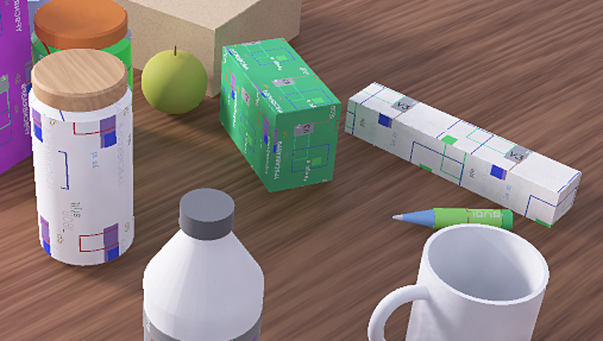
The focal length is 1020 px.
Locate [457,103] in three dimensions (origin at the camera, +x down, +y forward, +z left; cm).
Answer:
(-6.5, 101.1, -15.2)

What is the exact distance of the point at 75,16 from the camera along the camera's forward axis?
82.6 cm

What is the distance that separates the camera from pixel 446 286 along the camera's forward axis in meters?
0.65

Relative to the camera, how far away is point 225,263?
559 mm

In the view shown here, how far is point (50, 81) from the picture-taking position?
2.259ft

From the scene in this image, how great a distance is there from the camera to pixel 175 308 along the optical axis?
558 millimetres

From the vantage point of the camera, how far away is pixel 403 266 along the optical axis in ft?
2.63

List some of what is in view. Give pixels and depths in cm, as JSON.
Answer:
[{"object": "box", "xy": [278, 114], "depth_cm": 82.0}, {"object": "jar", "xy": [82, 155], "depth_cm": 70.2}]

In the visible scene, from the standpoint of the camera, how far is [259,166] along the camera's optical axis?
0.87 m

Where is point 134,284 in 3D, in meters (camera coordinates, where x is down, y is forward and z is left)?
(0.085, 0.756, 0.124)

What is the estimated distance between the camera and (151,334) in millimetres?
581
